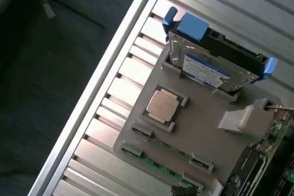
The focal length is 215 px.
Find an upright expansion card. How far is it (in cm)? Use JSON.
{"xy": [256, 165], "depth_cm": 28.1}
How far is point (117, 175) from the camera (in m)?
0.365
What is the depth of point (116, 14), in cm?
125.0
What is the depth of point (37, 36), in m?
1.250
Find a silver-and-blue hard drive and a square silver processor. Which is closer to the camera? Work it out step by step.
Silver-and-blue hard drive: at (209, 71), depth ~ 26.5 cm
Square silver processor: at (162, 105), depth ~ 34.5 cm
Compare the depths: 26.5 < 34.5
Closer to the camera: silver-and-blue hard drive
